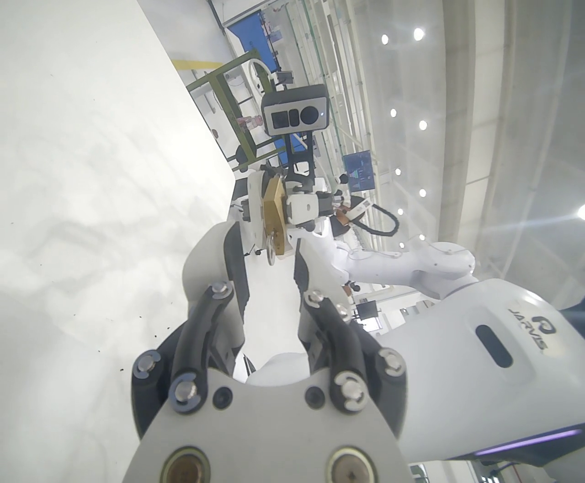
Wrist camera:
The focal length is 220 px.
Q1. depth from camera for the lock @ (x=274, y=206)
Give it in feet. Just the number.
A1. 0.4

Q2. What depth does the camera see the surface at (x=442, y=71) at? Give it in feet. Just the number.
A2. 10.5

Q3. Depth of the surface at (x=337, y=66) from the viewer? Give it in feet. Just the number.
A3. 14.5

